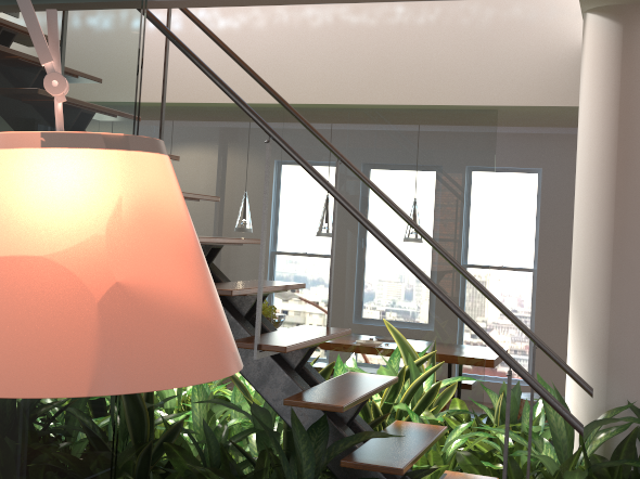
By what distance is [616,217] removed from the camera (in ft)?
13.1

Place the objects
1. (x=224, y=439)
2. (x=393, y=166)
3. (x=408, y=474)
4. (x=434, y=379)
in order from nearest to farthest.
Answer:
(x=408, y=474)
(x=224, y=439)
(x=434, y=379)
(x=393, y=166)

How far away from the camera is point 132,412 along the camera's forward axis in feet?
11.6

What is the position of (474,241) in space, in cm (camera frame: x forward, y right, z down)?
(514, 81, 1)

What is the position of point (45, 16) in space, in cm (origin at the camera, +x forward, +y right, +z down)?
(310, -91, -73)

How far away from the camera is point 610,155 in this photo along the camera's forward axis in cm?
402

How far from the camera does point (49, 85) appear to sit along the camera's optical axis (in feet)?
3.25

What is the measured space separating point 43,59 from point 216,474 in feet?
8.27

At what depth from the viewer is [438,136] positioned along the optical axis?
5.20 meters

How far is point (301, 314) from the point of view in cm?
543

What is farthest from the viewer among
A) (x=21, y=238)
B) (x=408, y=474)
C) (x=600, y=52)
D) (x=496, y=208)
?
(x=496, y=208)

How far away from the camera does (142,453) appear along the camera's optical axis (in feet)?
11.0

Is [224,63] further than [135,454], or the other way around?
[224,63]

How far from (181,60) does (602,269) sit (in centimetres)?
272

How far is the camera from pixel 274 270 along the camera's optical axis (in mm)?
5475

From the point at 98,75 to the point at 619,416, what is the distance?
2483 mm

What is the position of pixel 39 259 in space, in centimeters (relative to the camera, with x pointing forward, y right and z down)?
(86, -25, 2)

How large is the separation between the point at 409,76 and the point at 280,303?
1461 mm

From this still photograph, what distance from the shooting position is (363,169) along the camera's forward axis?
5.33m

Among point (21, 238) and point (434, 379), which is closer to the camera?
point (21, 238)

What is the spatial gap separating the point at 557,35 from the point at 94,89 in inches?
107

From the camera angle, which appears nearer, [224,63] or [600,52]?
[600,52]

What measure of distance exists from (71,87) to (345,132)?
97.9 inches
